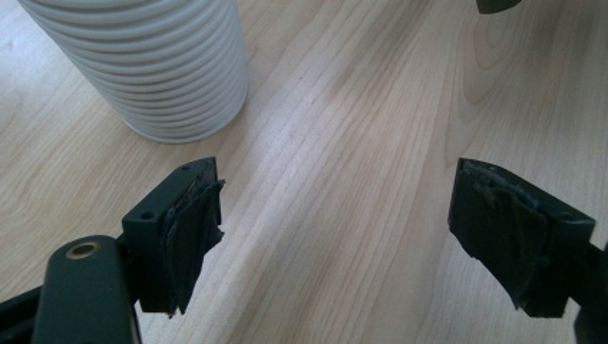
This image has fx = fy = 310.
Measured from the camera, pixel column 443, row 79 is 0.19 meters away.
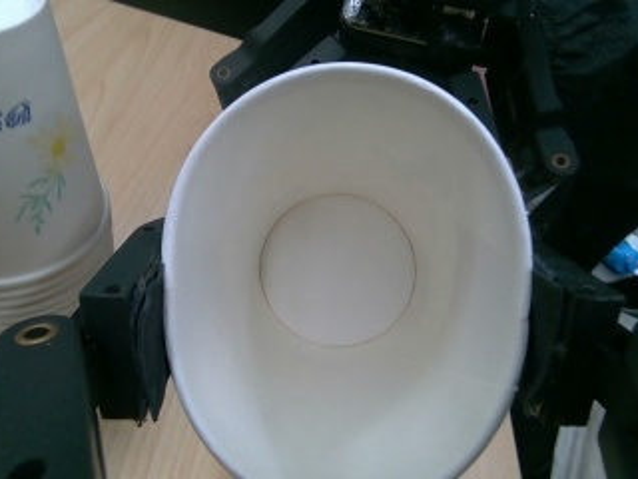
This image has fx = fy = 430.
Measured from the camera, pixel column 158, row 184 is 0.31 meters away.
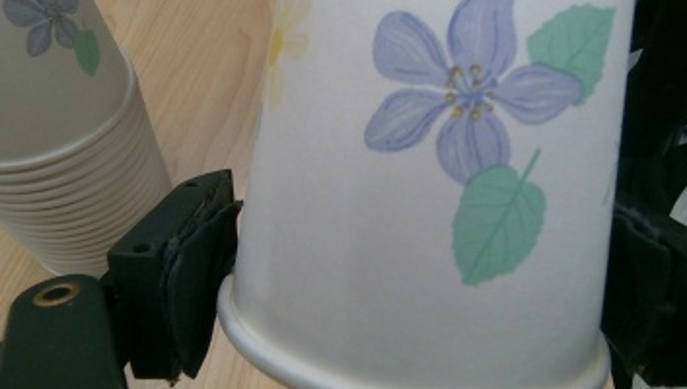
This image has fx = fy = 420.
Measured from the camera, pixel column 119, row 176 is 0.17 meters away.
